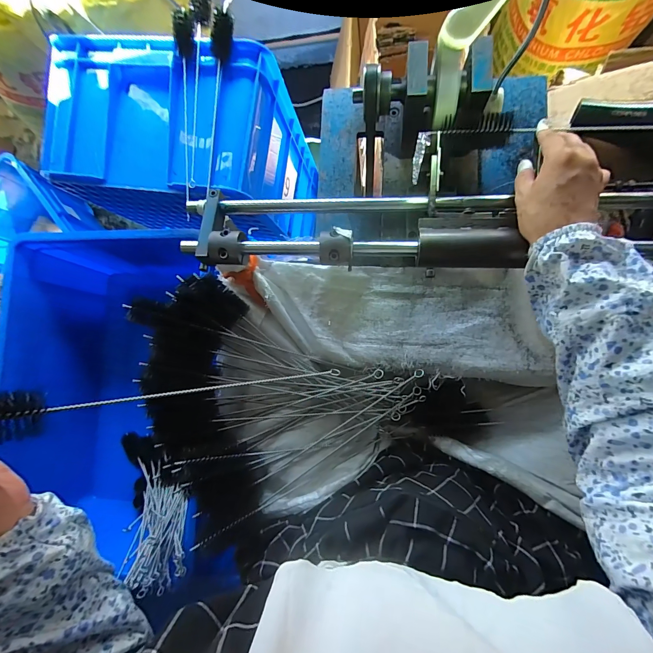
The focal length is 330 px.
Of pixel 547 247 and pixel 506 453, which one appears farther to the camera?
pixel 506 453

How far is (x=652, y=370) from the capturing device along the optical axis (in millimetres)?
237

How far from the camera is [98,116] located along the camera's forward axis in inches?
23.90

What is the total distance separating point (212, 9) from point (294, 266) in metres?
0.458

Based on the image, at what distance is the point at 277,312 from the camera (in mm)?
451

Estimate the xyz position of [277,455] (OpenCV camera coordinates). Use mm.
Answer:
(-67, 174, 453)

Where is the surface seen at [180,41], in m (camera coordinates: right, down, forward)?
(-0.238, -0.467, 0.547)

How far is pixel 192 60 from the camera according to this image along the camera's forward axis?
0.553 metres

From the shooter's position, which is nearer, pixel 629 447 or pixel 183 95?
pixel 629 447

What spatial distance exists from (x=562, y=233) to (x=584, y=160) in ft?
0.212

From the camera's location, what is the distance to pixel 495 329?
0.435 meters

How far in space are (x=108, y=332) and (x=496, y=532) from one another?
91.8 cm

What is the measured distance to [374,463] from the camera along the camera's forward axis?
17.50 inches

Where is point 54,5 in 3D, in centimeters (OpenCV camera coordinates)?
(-53.9, -63.5, 66.2)

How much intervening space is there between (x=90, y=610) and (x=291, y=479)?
0.222 m

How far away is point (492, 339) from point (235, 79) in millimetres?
572

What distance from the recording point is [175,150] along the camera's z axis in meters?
0.569

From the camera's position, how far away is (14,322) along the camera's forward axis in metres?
0.658

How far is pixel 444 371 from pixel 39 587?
16.78 inches

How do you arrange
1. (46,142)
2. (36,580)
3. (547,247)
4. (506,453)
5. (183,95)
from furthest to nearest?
1. (46,142)
2. (183,95)
3. (506,453)
4. (547,247)
5. (36,580)

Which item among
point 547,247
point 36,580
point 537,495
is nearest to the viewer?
point 36,580

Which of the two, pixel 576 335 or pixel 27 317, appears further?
pixel 27 317

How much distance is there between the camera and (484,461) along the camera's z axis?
0.429 m
